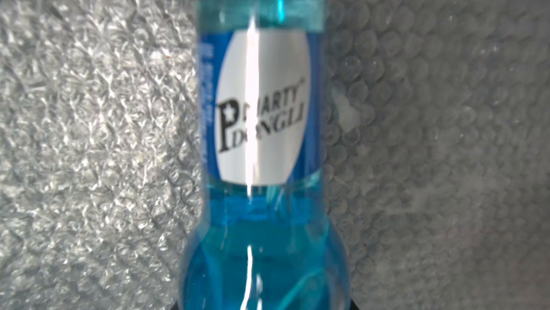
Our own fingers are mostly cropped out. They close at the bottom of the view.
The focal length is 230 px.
**Question:** Sideways distance, fingertips to the bubble wrap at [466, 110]? A rough figure will do.
**Answer:** 11 centimeters to the right

**Question:** What distance is the bubble wrap from the camera at? A rough figure will do.
**Answer:** approx. 13 centimeters

